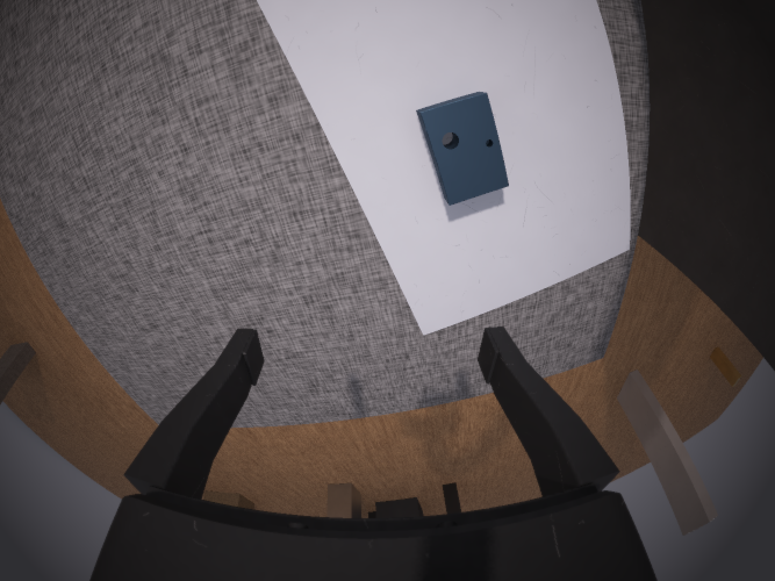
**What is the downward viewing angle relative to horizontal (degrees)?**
54

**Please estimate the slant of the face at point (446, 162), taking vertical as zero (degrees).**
90

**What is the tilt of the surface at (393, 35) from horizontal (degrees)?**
0

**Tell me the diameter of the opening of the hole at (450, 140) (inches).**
0.5

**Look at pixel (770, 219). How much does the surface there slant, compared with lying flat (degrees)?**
90

